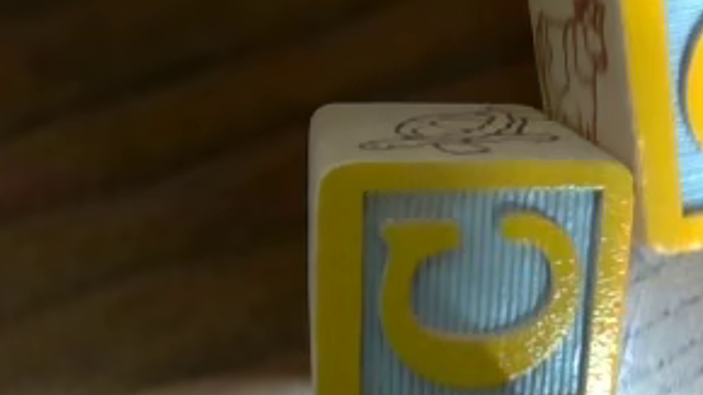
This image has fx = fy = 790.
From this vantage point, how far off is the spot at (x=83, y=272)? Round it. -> 0.10 metres or so.
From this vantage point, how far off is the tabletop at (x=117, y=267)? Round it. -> 0.10 metres or so.
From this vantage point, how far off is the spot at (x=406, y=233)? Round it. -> 0.07 metres or so.
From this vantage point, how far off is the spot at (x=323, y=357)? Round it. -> 0.08 metres or so.
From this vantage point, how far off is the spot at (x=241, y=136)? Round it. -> 0.10 metres or so.
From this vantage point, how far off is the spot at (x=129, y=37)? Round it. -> 0.09 metres or so.
